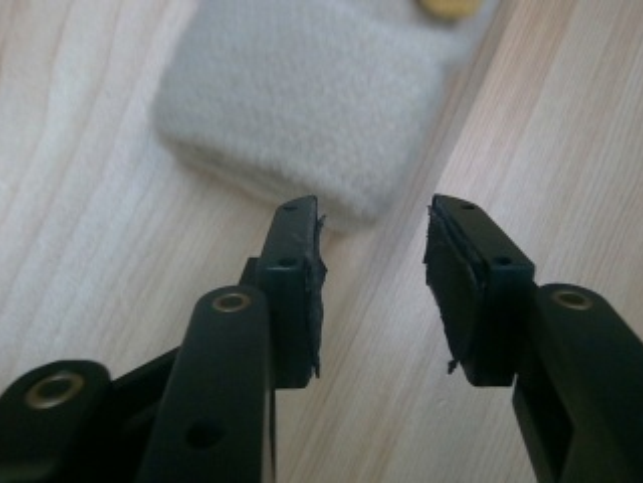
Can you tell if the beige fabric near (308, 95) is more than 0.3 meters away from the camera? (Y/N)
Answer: N.
